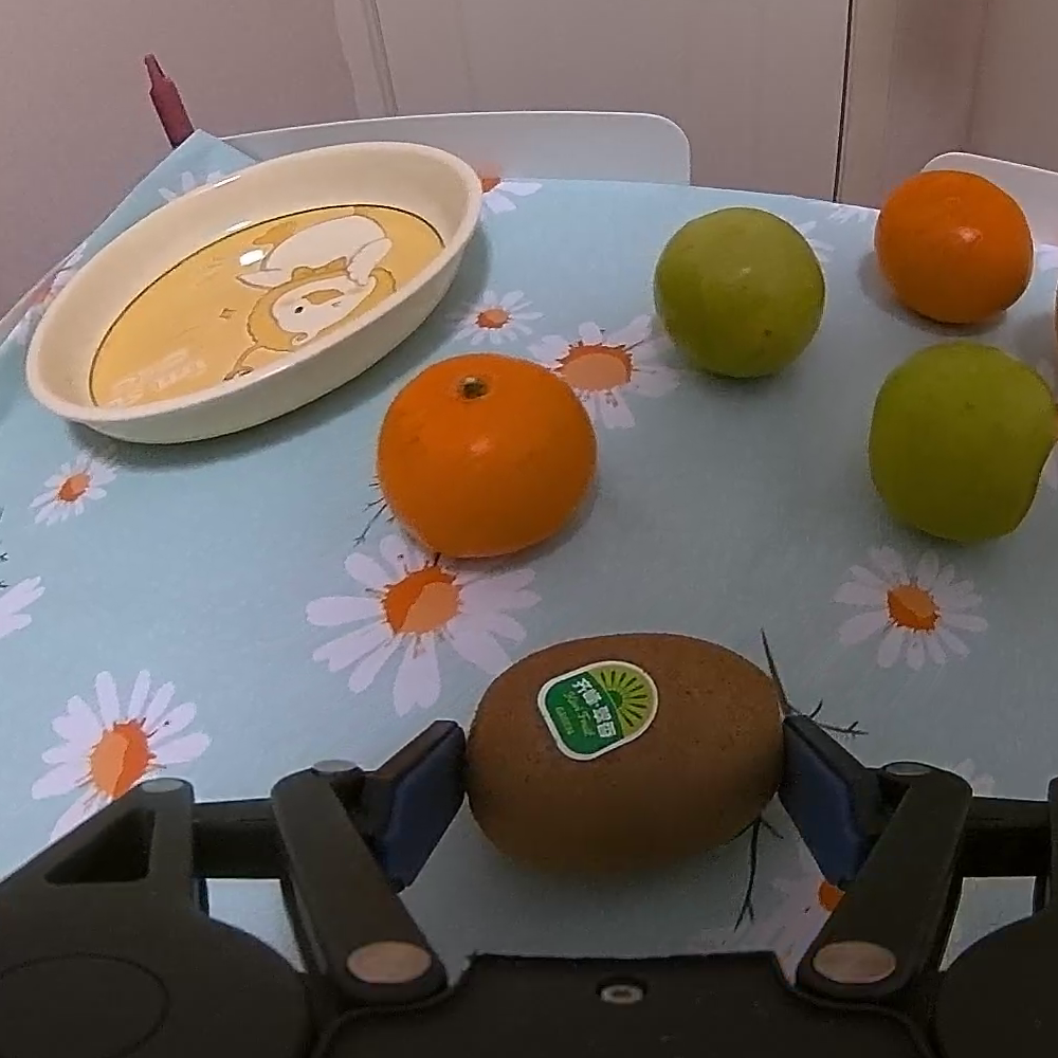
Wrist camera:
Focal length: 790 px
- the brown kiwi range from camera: 5.1 inches
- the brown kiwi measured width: 2.2 inches
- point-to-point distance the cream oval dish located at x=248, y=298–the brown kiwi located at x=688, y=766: 11.1 inches
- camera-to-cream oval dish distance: 11.8 inches
